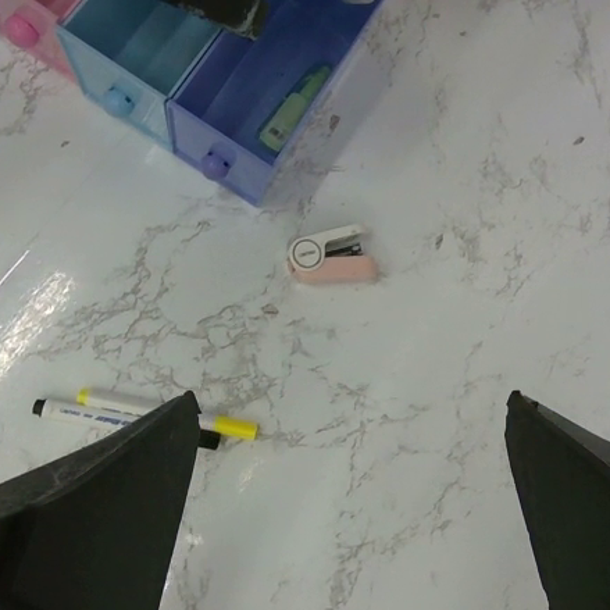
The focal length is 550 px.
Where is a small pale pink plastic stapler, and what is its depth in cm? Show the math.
Location: (327, 257)
Edge pixels: (330, 231), (334, 282)
Size in the image = √((334 - 330)² + (282 - 231)²) = 51 px
Physical size ≈ 3.8 cm
Distance = focal length · physical size / size in the image = 550 · 3.8 / 51 = 41.0 cm
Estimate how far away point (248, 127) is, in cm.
41.7
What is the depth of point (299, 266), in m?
0.392
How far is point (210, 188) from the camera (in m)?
0.409
